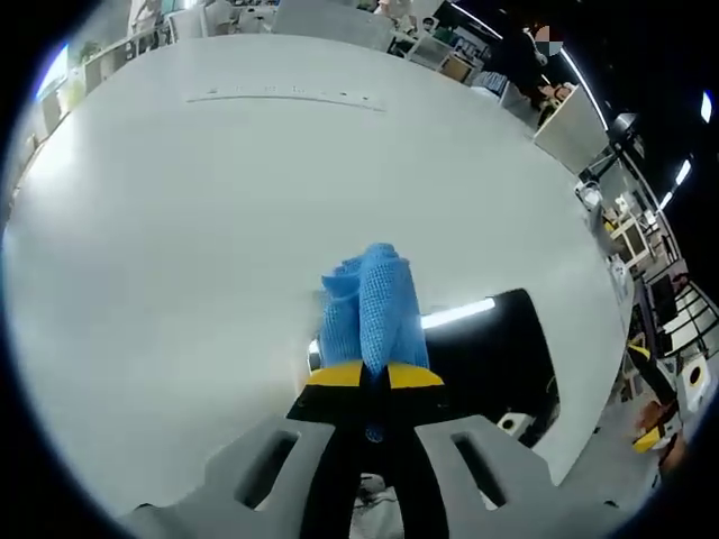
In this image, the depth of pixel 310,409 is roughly 7.2cm.
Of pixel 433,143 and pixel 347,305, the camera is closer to pixel 347,305.
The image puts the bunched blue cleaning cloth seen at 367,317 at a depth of 12.1cm.
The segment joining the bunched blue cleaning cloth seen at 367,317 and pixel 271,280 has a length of 6.6cm.
